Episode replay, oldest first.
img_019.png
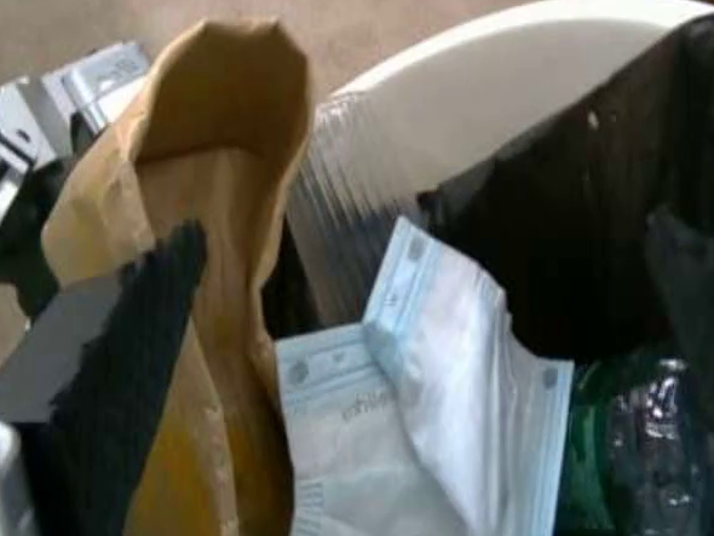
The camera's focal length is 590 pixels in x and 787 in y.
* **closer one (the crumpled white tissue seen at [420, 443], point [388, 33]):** The crumpled white tissue seen at [420, 443]
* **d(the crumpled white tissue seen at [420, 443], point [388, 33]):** 1023 mm
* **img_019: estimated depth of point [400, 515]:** 191 mm
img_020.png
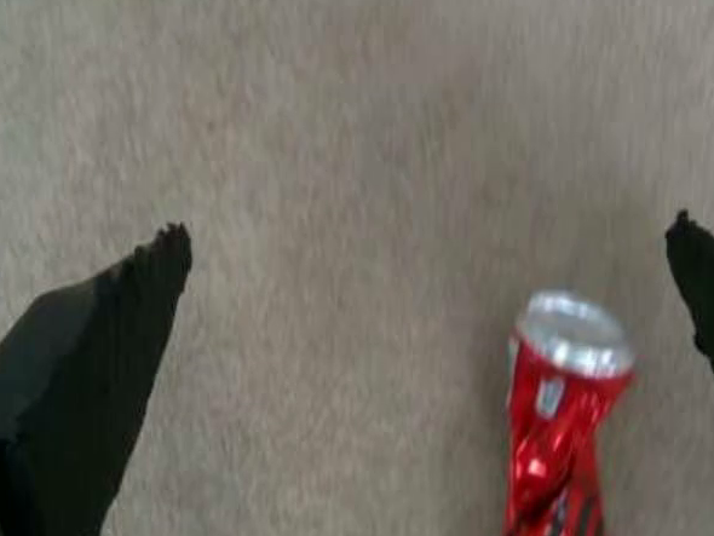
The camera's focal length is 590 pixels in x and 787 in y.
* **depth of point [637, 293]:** 290 mm
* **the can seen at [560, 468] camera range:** 259 mm
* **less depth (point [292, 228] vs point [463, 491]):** Point [463, 491]
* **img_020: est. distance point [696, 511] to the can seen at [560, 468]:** 74 mm
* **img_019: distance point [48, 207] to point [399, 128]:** 144 mm
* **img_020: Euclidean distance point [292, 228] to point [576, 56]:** 179 mm
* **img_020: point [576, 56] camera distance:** 311 mm
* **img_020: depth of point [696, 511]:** 272 mm
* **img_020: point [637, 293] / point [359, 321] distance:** 148 mm
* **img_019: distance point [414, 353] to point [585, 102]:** 91 mm
